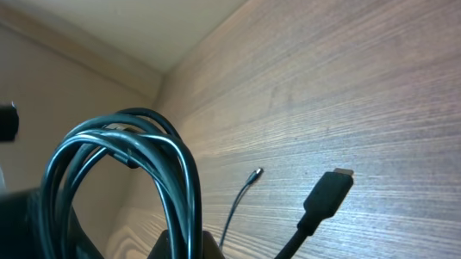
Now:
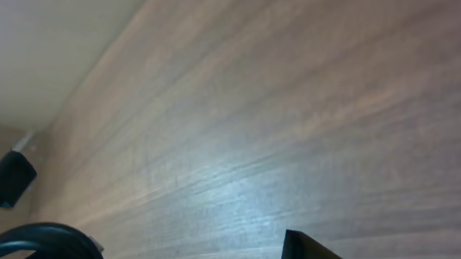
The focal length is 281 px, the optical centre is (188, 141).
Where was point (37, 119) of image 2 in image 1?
[165, 57]
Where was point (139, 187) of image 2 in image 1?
[272, 130]
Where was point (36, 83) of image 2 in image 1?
[176, 20]
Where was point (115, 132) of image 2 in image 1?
[253, 73]
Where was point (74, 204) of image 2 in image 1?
[189, 139]
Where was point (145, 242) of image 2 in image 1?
[268, 185]
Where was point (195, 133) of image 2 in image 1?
[369, 79]
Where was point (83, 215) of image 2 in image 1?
[197, 150]
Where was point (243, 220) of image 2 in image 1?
[428, 184]
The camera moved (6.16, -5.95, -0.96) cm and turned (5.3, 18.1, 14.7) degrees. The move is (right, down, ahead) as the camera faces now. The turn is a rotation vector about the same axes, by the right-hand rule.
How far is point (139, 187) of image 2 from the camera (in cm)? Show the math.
Same point in image 1: (272, 130)
Lens distortion: small
Without the rotation = (272, 130) rotated by (-5.3, -18.1, -14.7) degrees = (180, 147)
Parallax in x = 180 − 139 = 41 px
Pixels from centre = 180 − 188 = -8 px
Depth = (focal length × move right − pixels from centre × move ahead) ÷ parallax = (281 × 6.16 − (-8) × (-0.96)) ÷ 41 = (1730.96 − 7.68) ÷ 41 = 1723.28 ÷ 41 = 42.0 cm
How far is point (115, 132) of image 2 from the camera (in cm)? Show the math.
Same point in image 1: (253, 73)
Lens distortion: small
Without the rotation = (253, 73) rotated by (-5.3, -18.1, -14.7) degrees = (148, 98)
Parallax in y = 98 − 132 = -34 px
Pixels from centre = 98 − 141 = -43 px
Depth = (focal length × move down − pixels from centre × move ahead) ÷ parallax = (281 × (-5.95) − (-43) × (-0.96)) ÷ (-34) = (-1671.95 − 41.28) ÷ (-34) = -1713.23 ÷ (-34) = 50.4 cm
